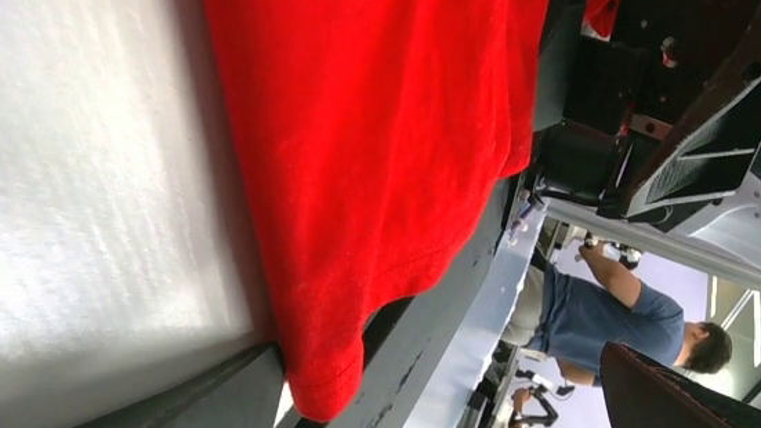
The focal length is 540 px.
Along the approach direction, how far is the red fabric at pixel (379, 73) past the fingertips in centimeters? 3.8
Tell me whether the red fabric at pixel (379, 73) sits left of the fingers. Return a boolean. true
